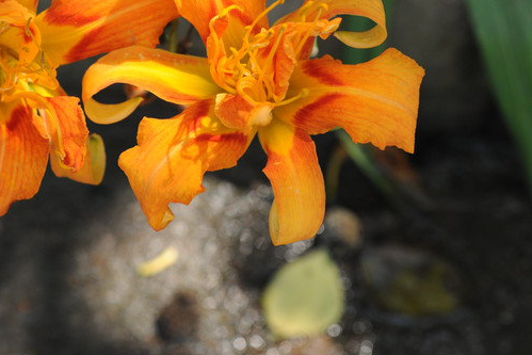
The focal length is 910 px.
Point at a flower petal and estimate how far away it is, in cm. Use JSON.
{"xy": [358, 98], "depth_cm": 33.3}
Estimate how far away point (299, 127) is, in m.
0.347
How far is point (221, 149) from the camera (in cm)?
33.9
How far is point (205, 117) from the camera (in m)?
0.342
